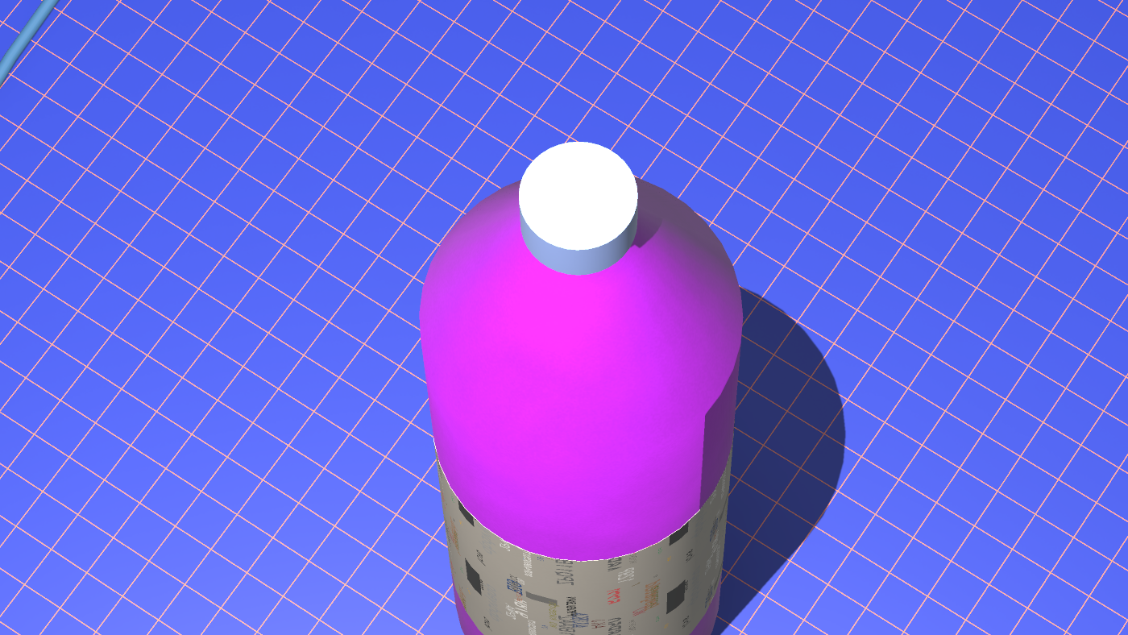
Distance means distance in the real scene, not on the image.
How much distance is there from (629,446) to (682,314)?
0.04m

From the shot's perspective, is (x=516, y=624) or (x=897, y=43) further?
(x=897, y=43)

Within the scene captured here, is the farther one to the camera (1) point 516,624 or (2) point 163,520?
(2) point 163,520

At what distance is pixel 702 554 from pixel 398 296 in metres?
0.20

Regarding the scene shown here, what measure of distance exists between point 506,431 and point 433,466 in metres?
0.25

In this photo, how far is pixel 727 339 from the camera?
38.52 inches

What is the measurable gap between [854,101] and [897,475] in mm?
139

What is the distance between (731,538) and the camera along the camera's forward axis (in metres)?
1.21

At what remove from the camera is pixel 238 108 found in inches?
50.09

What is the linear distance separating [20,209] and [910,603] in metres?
0.34

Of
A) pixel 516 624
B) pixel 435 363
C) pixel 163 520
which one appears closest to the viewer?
pixel 435 363

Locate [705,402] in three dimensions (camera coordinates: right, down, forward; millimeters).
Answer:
(38, 23, 976)

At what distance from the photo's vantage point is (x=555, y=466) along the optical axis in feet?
3.19

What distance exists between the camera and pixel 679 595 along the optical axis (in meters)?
1.11

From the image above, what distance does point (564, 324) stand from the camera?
941mm

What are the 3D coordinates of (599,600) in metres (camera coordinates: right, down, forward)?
(0.010, 0.084, 1.077)

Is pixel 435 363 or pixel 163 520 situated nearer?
pixel 435 363

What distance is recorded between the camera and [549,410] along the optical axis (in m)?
0.96

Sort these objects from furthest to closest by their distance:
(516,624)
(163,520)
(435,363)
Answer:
(163,520), (516,624), (435,363)

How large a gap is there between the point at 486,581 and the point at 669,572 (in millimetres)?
58

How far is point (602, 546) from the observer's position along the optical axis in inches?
40.66

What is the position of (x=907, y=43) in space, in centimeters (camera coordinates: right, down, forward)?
(12.1, -9.6, 127.9)

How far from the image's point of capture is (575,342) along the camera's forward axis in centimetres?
94.4
